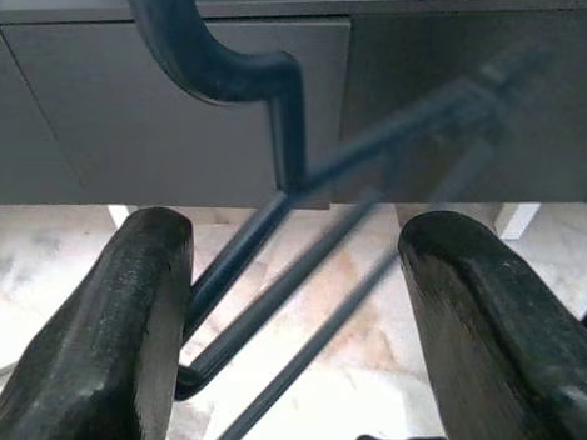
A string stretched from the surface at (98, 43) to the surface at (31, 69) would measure 90 mm.
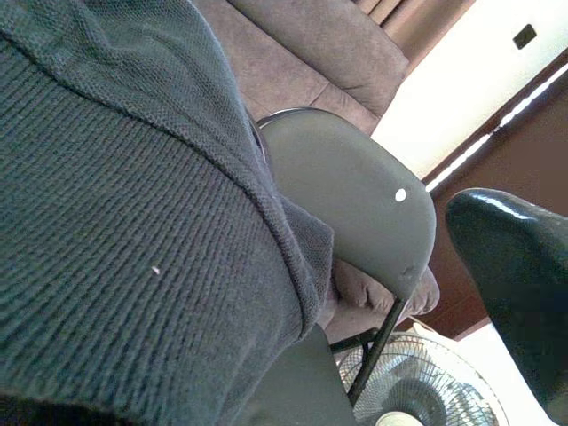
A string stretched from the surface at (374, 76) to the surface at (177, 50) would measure 1074 mm.
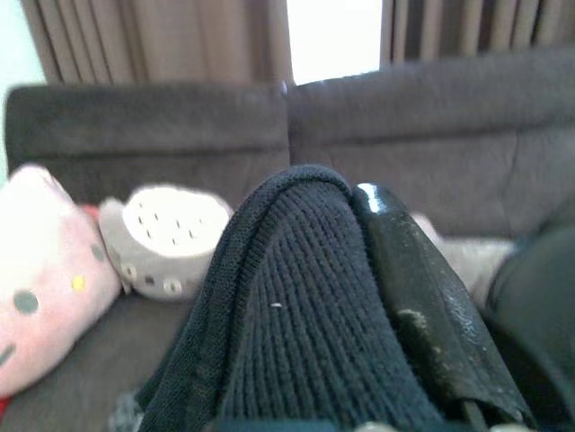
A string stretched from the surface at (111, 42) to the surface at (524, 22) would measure 1250 mm.
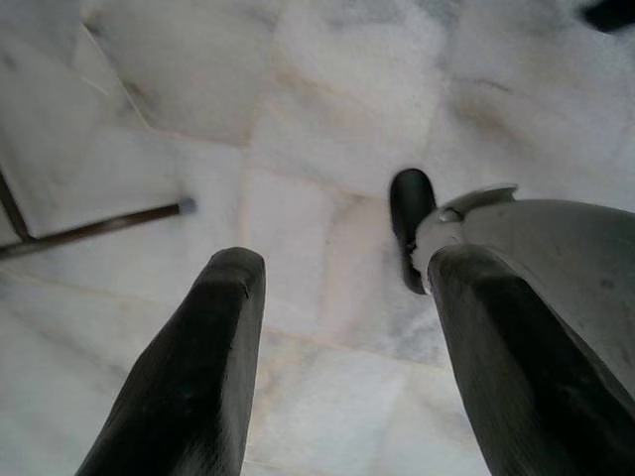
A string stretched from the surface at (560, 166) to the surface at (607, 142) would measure 73 mm.
